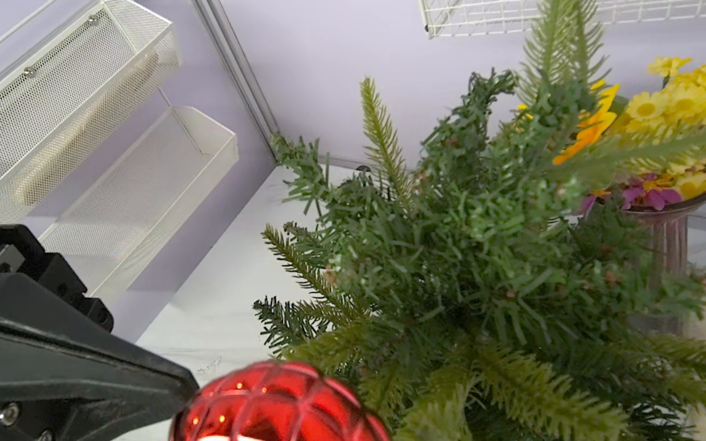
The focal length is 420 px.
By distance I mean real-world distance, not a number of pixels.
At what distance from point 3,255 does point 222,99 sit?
69.8cm

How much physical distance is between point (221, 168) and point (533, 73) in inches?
21.14

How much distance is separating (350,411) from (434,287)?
10.3cm

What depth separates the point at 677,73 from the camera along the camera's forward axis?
0.330 metres

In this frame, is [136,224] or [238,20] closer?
[136,224]

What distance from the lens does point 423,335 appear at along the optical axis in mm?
182

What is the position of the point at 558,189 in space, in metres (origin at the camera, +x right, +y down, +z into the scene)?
(0.056, -0.007, 0.132)

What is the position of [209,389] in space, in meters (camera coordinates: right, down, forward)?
(-0.033, 0.036, 0.090)

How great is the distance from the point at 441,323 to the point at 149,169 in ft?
1.971

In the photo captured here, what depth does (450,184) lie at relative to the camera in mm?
173

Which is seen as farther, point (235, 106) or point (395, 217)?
point (235, 106)

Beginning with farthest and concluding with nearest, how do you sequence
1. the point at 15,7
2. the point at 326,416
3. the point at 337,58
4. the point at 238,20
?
the point at 238,20
the point at 337,58
the point at 15,7
the point at 326,416

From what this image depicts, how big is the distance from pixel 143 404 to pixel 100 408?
0.093 ft

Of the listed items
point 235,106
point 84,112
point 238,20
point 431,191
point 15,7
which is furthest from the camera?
point 235,106

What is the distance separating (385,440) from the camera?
0.301 feet

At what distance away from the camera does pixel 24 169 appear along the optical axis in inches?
16.43

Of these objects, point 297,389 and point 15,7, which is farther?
point 15,7

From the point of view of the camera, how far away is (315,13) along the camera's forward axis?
25.56 inches

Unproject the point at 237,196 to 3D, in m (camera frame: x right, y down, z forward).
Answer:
(-0.246, -0.046, 0.865)

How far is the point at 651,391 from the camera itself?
214mm

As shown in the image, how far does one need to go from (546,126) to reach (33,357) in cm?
19.5

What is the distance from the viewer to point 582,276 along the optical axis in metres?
0.183

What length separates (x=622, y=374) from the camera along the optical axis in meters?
0.218
